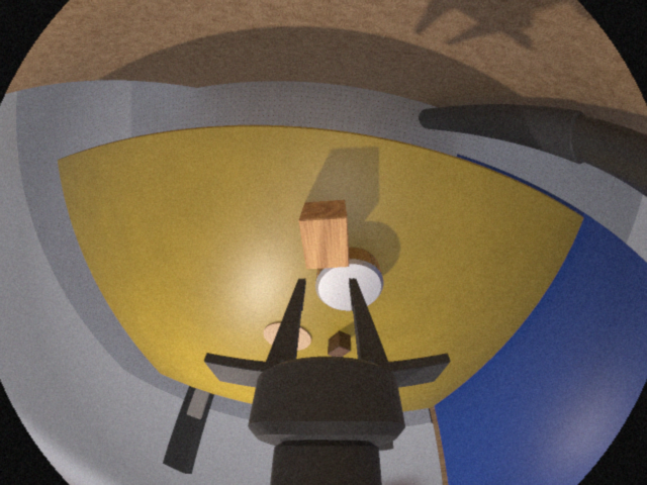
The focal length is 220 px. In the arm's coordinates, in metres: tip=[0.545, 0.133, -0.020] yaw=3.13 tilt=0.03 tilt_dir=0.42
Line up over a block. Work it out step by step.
Block: pixel (325, 234)
Spot straight below the gripper: (328, 242)
Error right in the picture ~ -0.003 m
Error up in the picture ~ 0.008 m
Picture right, in the arm's axes = (cos(yaw), sin(yaw)) = (cos(3.13), sin(3.13)) = (-1.000, 0.012)
Picture up, in the arm's axes = (-sin(yaw), cos(yaw)) = (-0.012, -1.000)
Move = error right * picture right + error up * picture up = -0.003 * (-1.000, 0.012) + 0.008 * (-0.012, -1.000) = (0.003, -0.008) m
Target = tip + move = (0.545, 0.133) + (0.003, -0.008) = (0.548, 0.125) m
Length of the move = sqrt(0.003**2 + (-0.008)**2) = 0.009 m
Lined up already (within 0.02 m)? 0.009 < 0.02, so yes
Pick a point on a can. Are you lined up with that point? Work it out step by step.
Can: pixel (338, 280)
Spot straight below the gripper: (328, 242)
Error right in the picture ~ 0.012 m
Error up in the picture ~ -0.061 m
Picture right, in the arm's axes = (cos(yaw), sin(yaw)) = (cos(3.13), sin(3.13)) = (-1.000, 0.012)
Picture up, in the arm's axes = (-sin(yaw), cos(yaw)) = (-0.012, -1.000)
Move = error right * picture right + error up * picture up = 0.012 * (-1.000, 0.012) + (-0.061) * (-0.012, -1.000) = (-0.011, 0.061) m
Target = tip + move = (0.545, 0.133) + (-0.011, 0.061) = (0.534, 0.194) m
Length of the move = sqrt((-0.011)**2 + 0.061**2) = 0.062 m
Lined up (within 0.02 m)? 0.062 >= 0.02, so no
